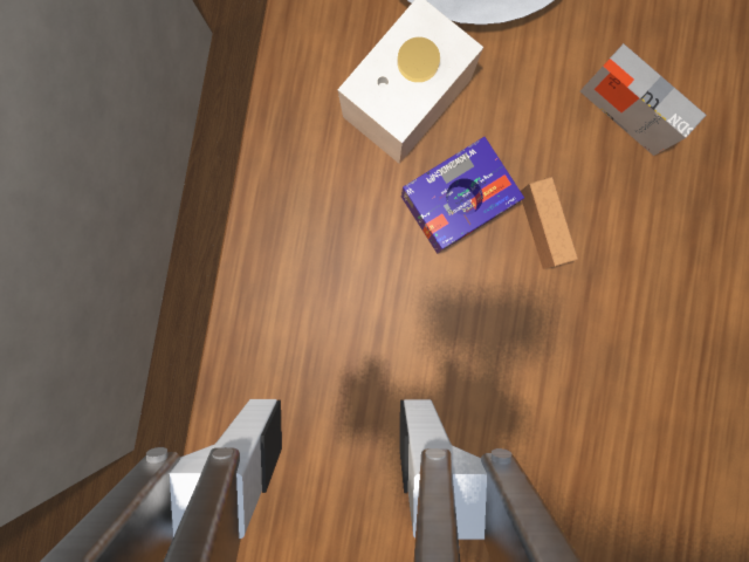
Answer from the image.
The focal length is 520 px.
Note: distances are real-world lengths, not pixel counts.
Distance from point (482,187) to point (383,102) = 10 cm
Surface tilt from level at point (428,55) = 0°
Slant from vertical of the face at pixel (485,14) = 63°
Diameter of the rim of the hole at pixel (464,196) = 3 cm
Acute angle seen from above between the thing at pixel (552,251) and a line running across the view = 74°
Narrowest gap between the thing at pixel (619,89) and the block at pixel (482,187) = 10 cm
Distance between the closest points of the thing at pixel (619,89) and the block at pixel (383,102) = 9 cm
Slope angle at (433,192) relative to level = 0°
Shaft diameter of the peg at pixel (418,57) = 3 cm
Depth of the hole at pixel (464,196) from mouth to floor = 3 cm
